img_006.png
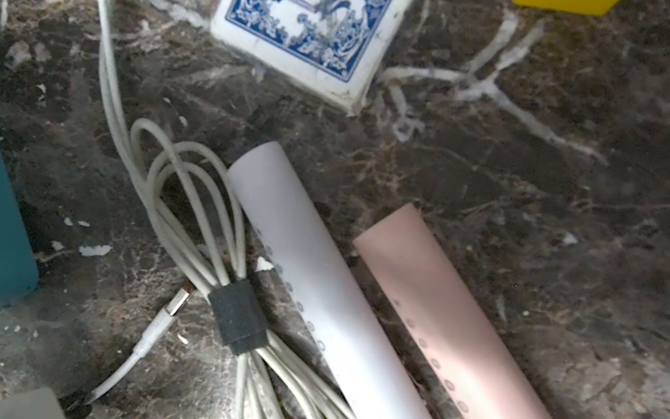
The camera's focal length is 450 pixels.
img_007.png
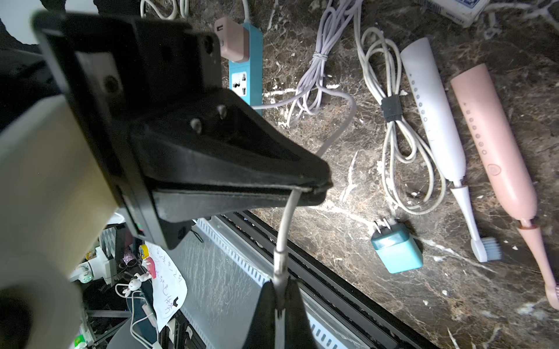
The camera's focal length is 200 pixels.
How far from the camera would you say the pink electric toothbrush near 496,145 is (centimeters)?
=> ~18 centimeters
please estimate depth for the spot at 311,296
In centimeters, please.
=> ~35 centimeters
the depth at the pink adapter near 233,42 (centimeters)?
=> ~27 centimeters
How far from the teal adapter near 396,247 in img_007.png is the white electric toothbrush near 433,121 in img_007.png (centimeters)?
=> ~14 centimeters
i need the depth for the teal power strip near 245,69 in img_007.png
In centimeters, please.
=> ~31 centimeters
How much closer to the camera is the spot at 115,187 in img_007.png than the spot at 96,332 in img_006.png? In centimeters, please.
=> 10 centimeters
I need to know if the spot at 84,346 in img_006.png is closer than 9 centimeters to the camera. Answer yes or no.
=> No
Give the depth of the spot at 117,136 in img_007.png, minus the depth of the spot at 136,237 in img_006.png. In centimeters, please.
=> -12 centimeters
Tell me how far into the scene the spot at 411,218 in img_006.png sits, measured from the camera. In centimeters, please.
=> ~16 centimeters
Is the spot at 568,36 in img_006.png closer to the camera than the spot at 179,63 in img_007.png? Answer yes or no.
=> No
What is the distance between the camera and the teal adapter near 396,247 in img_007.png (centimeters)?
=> ~23 centimeters
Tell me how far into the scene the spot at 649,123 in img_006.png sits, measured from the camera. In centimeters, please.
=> ~17 centimeters
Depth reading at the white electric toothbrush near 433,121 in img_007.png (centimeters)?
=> ~20 centimeters
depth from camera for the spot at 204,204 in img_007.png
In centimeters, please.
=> ~9 centimeters
